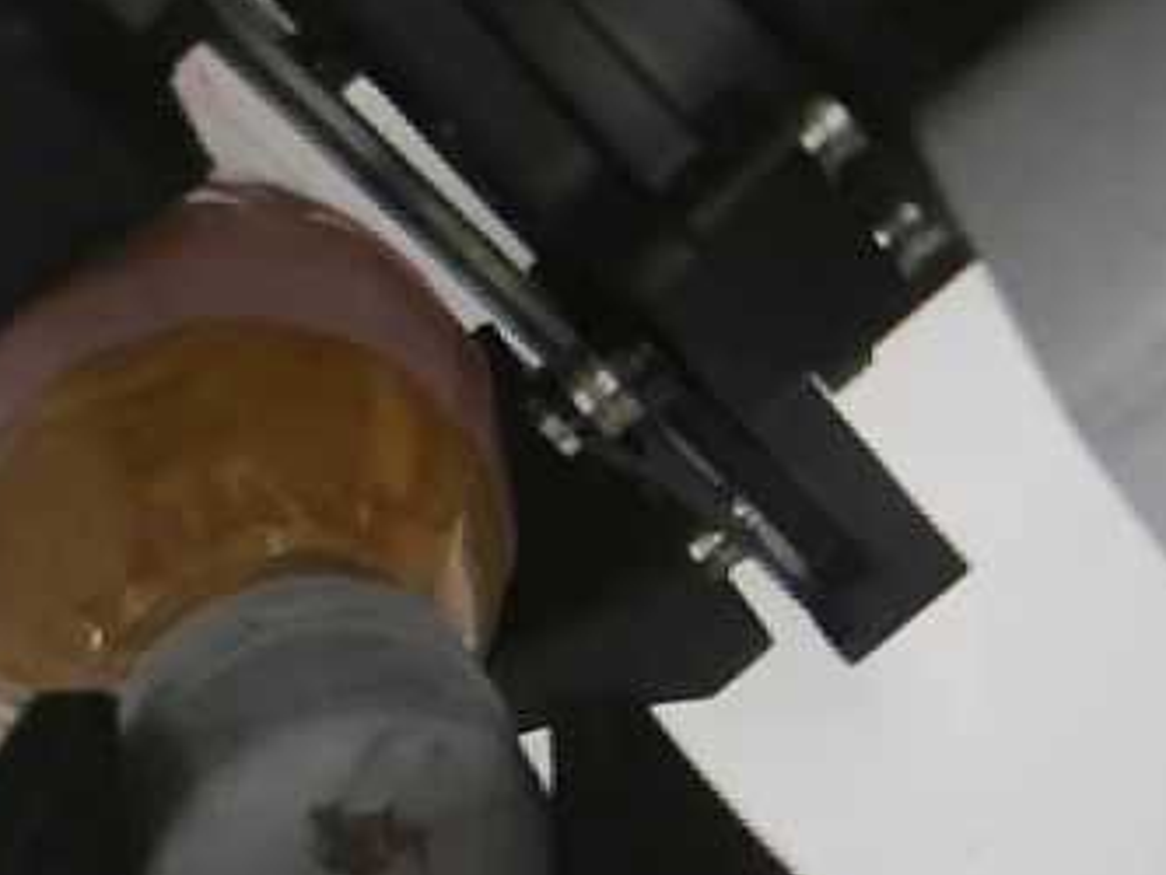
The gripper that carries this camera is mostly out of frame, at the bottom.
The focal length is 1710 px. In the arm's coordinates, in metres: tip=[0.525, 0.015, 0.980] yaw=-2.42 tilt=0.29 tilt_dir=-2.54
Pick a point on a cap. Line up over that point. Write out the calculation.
Cap: pixel (341, 873)
Where the gripper would land: (342, 835)
Gap right in the picture ≈ -0.004 m
Gap up in the picture ≈ 0.009 m (as if seen from straight overhead; perspective puts the point's pixel below the landing spot)
Picture right, in the arm's axes = (cos(yaw), sin(yaw)) = (cos(-2.42), sin(-2.42)) = (-0.751, -0.661)
Picture up, in the arm's axes = (-sin(yaw), cos(yaw)) = (0.661, -0.751)
Move = gap right × picture right + gap up × picture up = -0.004 × (-0.751, -0.661) + 0.009 × (0.661, -0.751) = (0.009, -0.004) m
Target = tip + move = (0.525, 0.015) + (0.009, -0.004) = (0.534, 0.011) m
Length of the move = √(0.009² + (-0.004)²) = 0.010 m
Already lined up (within 0.02 m)? 0.010 < 0.02, so yes
